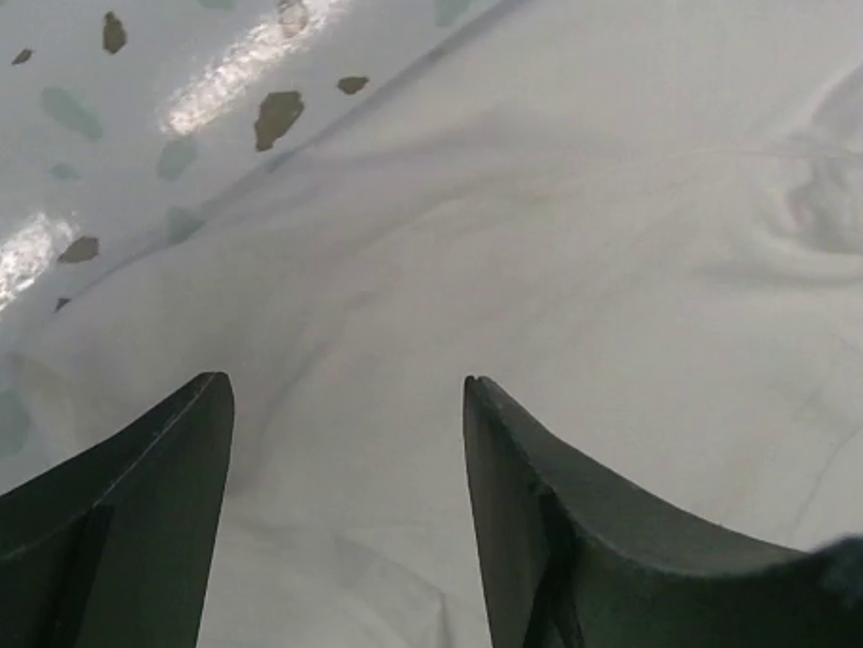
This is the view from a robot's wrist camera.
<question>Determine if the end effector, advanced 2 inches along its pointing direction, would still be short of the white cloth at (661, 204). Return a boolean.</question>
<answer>true</answer>
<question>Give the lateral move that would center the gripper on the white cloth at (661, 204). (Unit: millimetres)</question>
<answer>99 millimetres right</answer>
